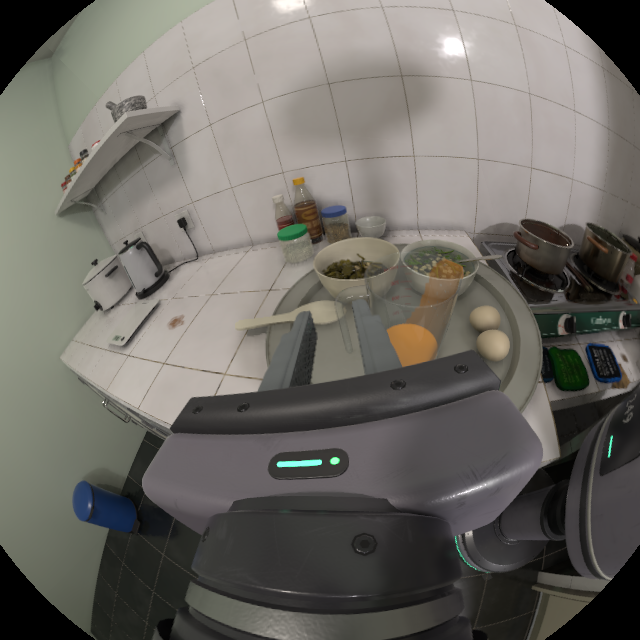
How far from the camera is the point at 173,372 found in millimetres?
440

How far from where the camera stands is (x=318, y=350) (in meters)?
0.403

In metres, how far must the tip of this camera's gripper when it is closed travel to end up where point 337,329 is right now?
0.246

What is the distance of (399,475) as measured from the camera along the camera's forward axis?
38 mm

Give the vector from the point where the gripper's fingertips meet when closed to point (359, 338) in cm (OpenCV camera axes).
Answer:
(1.0, 1.0, -6.3)

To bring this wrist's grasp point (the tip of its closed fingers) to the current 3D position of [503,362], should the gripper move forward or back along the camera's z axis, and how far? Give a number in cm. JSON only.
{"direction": "forward", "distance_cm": 10.9}

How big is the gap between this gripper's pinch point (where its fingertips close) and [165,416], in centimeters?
39.8

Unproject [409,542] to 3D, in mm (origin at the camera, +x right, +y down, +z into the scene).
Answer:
(14, 36, 24)

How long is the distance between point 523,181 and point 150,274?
1371 millimetres

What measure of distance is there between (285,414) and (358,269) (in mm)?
427

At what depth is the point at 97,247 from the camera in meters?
0.898

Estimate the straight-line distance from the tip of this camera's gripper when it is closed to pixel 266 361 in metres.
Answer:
0.232

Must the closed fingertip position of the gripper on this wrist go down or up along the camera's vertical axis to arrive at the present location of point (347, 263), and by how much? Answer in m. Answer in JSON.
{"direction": "up", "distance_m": 0.122}

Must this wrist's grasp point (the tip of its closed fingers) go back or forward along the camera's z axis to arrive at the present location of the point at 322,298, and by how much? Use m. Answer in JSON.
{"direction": "forward", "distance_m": 0.321}

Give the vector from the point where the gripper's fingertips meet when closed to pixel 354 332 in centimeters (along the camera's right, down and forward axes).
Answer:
(5.0, 2.3, 23.0)

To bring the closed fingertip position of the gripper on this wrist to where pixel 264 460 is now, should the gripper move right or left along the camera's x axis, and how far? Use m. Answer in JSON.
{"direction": "left", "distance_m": 0.025}

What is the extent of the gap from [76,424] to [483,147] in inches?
84.33

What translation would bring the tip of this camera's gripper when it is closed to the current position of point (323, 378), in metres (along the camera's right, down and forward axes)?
(-0.006, 0.092, 0.174)

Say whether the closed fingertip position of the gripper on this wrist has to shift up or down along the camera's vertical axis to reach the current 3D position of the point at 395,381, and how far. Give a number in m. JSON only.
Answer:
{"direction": "down", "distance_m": 0.019}

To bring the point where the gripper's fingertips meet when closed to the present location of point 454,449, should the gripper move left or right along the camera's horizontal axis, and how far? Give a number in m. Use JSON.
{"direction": "right", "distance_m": 0.017}
